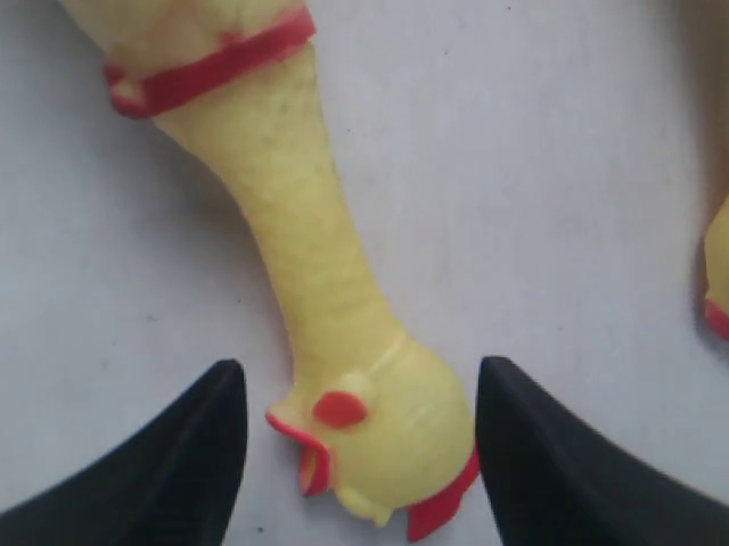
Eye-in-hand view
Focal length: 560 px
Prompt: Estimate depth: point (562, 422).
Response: Roughly 0.087 meters

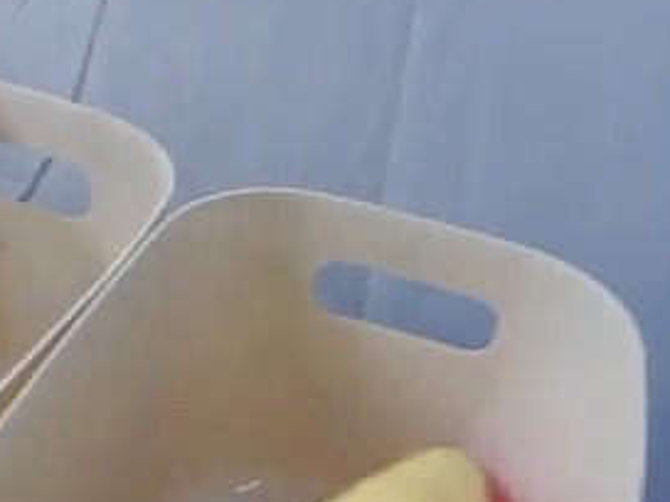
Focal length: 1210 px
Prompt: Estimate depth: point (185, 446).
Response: Roughly 0.510 meters

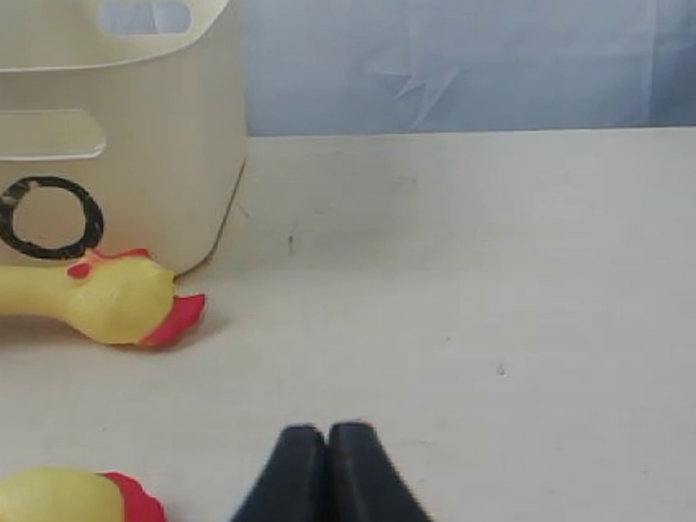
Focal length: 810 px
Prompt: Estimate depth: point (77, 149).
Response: Roughly 0.456 meters

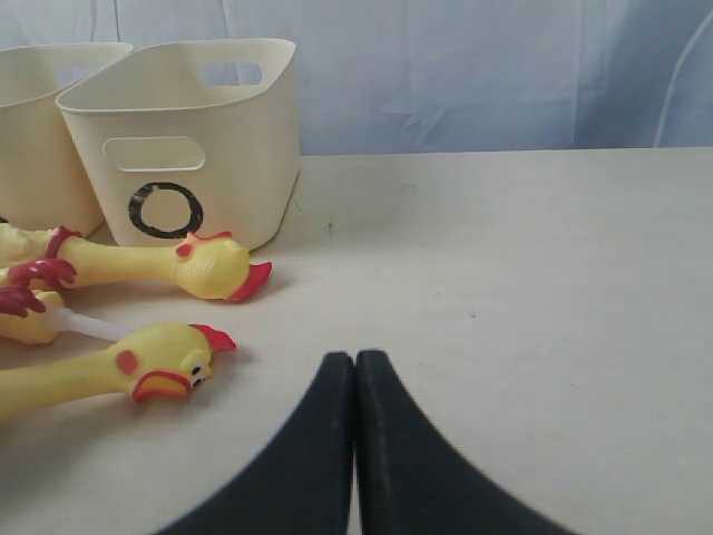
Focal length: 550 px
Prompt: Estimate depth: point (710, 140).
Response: Roughly 0.769 meters

